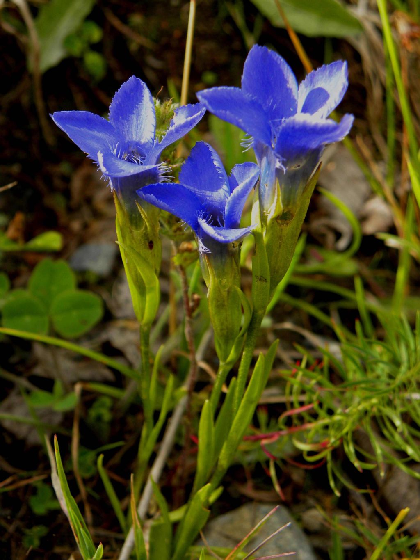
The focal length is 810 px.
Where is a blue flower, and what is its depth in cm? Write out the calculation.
Pixel: (283, 119)
Endpoints: (269, 50), (294, 205)
Apparent size = sqrt((294 - 269)**2 + (205 - 50)**2) = 157 px
Real size ~ 2.5 cm
Depth = focal length * real size / apparent size = 810 * 2.5 / 157 = 12.9 cm
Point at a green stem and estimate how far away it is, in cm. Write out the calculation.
Pixel: (146, 376)
Endpoints: (144, 326), (148, 433)
Apparent size = sqrt((148 - 144)**2 + (433 - 326)**2) = 107 px
Real size ~ 2.1 cm
Depth = focal length * real size / apparent size = 810 * 2.1 / 107 = 15.9 cm
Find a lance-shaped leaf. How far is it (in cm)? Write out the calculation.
Pixel: (244, 413)
Endpoints: (213, 487), (275, 340)
Apparent size = sqrt((275 - 213)**2 + (487 - 340)**2) = 160 px
Real size ~ 3.0 cm
Depth = focal length * real size / apparent size = 810 * 3.0 / 160 = 15.2 cm
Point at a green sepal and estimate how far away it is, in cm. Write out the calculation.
Pixel: (142, 257)
Endpoints: (136, 202), (148, 323)
Apparent size = sqrt((148 - 136)**2 + (323 - 202)**2) = 122 px
Real size ~ 2.1 cm
Depth = focal length * real size / apparent size = 810 * 2.1 / 122 = 13.9 cm
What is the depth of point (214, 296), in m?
0.142
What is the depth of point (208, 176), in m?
0.137
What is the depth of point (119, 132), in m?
0.140
